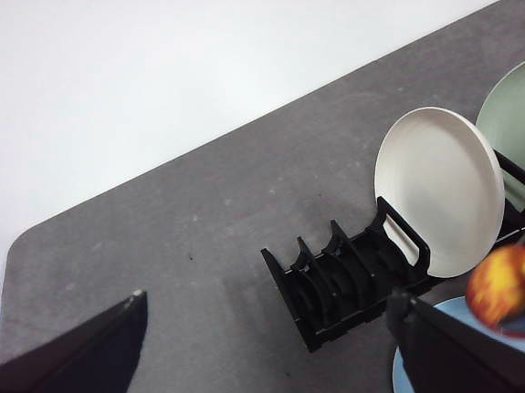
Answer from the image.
What is the Euclidean distance from the gripper fingertips to the apple located at column 509, row 288? (Unit: millimetres)

205mm

What is the Euclidean distance from the gripper fingertips to the rack located at column 334, row 288? (Unit: millimetres)

416mm

